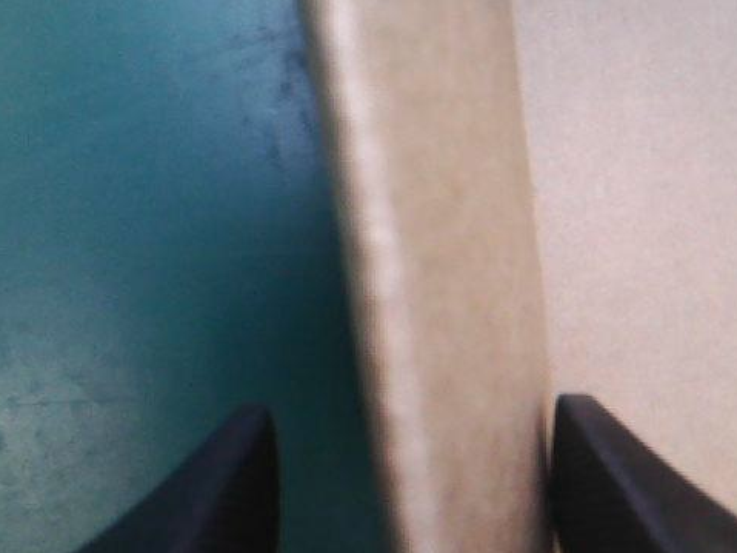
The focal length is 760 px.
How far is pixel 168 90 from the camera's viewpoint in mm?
153

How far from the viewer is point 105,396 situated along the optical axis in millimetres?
161

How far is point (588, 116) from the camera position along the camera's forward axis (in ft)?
0.50

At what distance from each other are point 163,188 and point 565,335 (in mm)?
87

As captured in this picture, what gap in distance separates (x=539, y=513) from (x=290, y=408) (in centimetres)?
5.8

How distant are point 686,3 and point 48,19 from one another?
12.6cm

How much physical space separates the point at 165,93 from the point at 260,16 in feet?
0.08

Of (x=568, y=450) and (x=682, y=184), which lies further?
(x=682, y=184)

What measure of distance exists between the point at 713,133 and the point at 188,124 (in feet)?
0.35

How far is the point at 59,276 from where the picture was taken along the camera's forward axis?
0.16m

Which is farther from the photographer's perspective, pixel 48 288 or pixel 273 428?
pixel 48 288

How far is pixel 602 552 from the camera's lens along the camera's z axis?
9.6 cm

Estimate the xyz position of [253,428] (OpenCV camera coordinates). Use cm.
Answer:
(-1.6, 2.1, 10.6)

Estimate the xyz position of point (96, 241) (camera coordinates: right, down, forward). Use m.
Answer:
(-0.055, -0.007, 0.157)

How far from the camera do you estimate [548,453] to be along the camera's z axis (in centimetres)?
13.7

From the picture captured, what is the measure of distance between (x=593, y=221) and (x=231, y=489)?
0.311 ft

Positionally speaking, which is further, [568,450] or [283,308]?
[283,308]

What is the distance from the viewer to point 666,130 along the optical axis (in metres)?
0.15

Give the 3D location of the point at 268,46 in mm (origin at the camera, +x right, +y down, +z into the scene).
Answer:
(-20, -46, 153)

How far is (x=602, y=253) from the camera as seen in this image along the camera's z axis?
155mm

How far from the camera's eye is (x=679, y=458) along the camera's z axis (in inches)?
6.33
